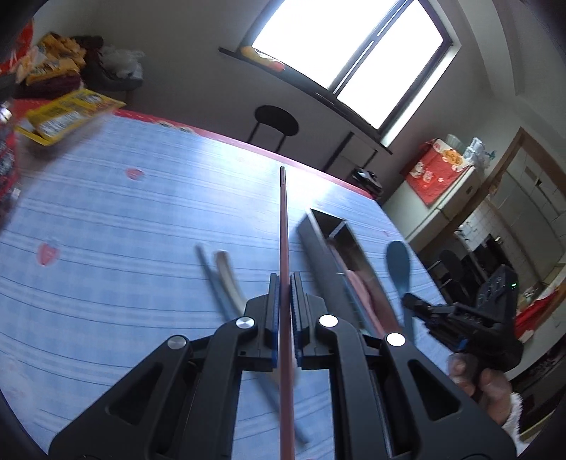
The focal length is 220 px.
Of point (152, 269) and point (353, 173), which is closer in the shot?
point (152, 269)

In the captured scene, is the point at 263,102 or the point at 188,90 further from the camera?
the point at 263,102

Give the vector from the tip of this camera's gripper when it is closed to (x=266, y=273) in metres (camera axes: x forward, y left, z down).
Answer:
(0.117, 0.018, 0.019)

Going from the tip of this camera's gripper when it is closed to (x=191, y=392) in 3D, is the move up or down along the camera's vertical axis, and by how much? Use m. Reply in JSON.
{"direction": "down", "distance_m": 0.022}

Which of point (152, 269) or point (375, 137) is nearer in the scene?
point (152, 269)

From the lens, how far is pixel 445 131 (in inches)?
63.50

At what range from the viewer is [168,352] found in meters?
0.057

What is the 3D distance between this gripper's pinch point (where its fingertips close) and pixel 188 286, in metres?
0.103

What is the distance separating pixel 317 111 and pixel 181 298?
1344mm

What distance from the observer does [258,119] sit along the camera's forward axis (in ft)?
3.299

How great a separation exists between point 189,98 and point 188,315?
1.112 meters

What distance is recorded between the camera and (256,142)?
118.9cm

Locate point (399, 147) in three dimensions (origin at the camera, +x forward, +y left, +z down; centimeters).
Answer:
(165.3, -103.6, -70.6)

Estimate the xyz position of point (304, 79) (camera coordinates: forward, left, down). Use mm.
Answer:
(1125, -136, -915)

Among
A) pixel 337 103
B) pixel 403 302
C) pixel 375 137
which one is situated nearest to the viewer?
pixel 403 302

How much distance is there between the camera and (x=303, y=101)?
1139 mm

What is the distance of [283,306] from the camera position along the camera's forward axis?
0.356ft

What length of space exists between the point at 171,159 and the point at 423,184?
6.363 feet

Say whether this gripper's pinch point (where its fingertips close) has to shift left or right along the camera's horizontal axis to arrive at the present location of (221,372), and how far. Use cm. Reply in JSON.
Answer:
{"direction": "left", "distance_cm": 1.7}

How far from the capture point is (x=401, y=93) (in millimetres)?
1410

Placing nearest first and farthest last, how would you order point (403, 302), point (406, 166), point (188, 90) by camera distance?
point (403, 302), point (188, 90), point (406, 166)

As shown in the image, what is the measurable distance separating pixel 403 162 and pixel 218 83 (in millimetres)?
1736

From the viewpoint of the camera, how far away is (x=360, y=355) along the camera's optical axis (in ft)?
0.188

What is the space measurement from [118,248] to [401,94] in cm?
207.3

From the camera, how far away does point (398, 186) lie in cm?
193.0

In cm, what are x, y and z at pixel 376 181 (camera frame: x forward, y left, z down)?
(142.6, -66.8, -32.4)

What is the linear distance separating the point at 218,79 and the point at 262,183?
877 millimetres
